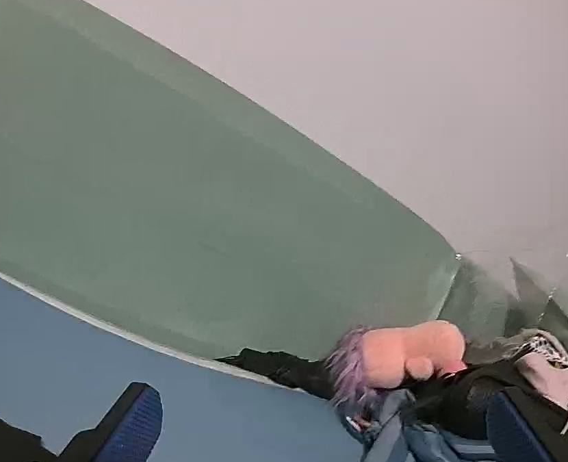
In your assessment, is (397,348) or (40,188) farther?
(397,348)

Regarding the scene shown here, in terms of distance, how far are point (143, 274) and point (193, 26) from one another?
1.237ft

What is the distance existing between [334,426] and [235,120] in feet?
1.69

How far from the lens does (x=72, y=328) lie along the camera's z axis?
500mm

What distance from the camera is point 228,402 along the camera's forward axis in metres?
0.56

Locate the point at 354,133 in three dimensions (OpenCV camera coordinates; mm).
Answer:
(122, -172, 724)

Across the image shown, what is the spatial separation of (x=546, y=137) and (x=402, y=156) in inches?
17.36

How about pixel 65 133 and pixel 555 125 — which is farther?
pixel 555 125

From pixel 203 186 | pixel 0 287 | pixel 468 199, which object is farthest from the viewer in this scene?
pixel 468 199

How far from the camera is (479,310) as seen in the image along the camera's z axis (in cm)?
89.8

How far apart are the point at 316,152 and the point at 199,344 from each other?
1.186ft

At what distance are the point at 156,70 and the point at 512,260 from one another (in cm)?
90.0

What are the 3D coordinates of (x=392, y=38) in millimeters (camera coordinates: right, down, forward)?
(188, -350, 689)

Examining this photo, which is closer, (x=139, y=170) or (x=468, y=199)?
(x=139, y=170)

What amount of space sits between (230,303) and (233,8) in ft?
1.53

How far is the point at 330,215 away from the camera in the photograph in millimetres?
703

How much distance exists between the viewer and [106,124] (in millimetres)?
530

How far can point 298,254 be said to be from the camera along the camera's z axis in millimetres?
695

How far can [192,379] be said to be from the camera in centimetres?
56.7

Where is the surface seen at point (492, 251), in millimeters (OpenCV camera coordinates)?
(491, 44, 914)

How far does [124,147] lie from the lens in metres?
0.55

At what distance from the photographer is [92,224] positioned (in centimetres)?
55.3

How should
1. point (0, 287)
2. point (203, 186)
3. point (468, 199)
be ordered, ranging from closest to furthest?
1. point (0, 287)
2. point (203, 186)
3. point (468, 199)
